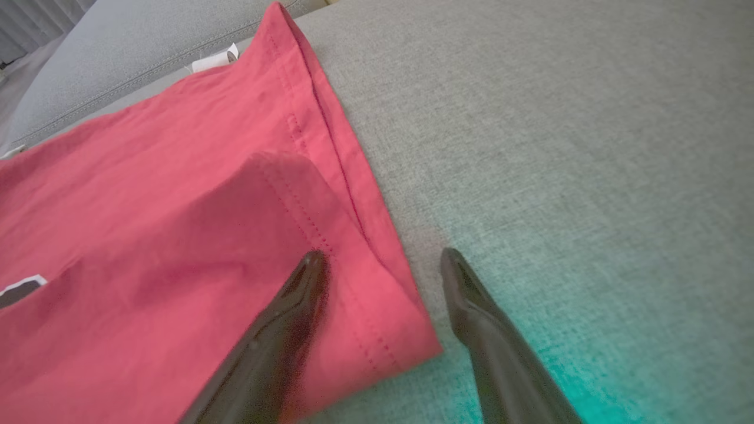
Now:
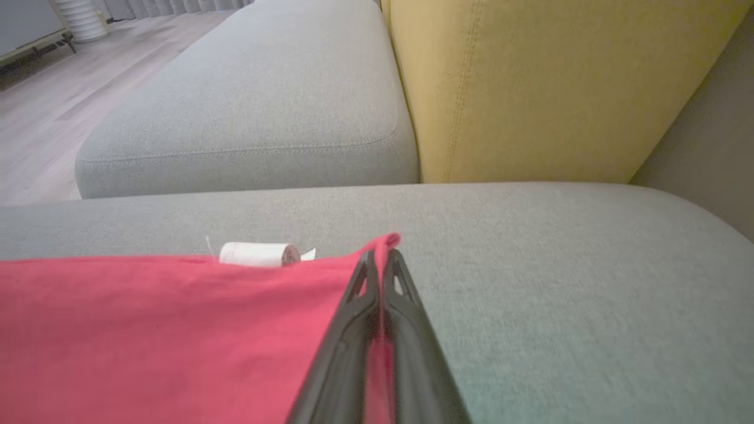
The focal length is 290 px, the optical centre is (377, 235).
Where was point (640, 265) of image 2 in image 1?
out of view
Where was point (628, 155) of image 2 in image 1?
out of view
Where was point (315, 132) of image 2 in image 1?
[221, 21]
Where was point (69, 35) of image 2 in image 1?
out of view
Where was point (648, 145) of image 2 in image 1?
out of view
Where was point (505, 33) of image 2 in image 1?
out of view
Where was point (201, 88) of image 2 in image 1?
[98, 33]
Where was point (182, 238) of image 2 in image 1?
[112, 109]
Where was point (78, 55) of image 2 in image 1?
out of view
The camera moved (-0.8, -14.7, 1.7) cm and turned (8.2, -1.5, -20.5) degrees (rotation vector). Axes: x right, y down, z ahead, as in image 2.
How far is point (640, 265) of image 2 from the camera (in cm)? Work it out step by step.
Match in image 1: out of view, so can't triangulate
Depth by eye ≈ 22.0 cm
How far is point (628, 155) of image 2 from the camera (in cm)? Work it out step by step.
Match in image 1: out of view, so can't triangulate
Depth by eye ≈ 37.3 cm
